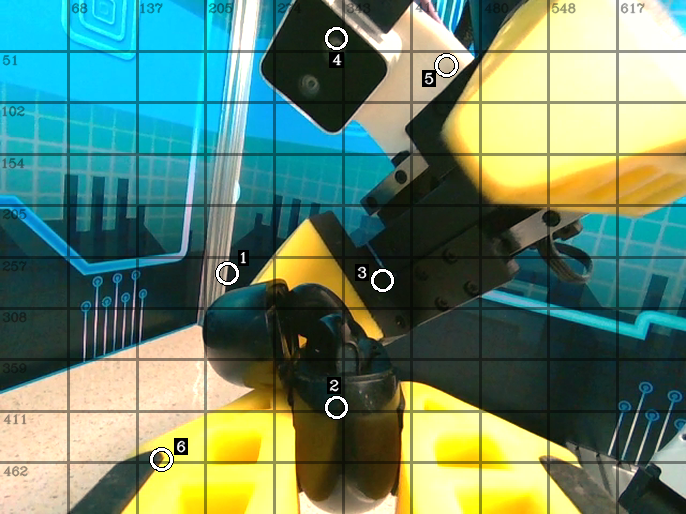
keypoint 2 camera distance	2.8 in.
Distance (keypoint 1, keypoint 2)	34.8 in.
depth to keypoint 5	6.1 in.
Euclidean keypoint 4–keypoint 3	3.8 in.
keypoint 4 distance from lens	5.8 in.
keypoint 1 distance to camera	36.1 in.
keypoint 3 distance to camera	7.2 in.
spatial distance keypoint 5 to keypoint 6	6.0 in.
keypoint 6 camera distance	2.5 in.
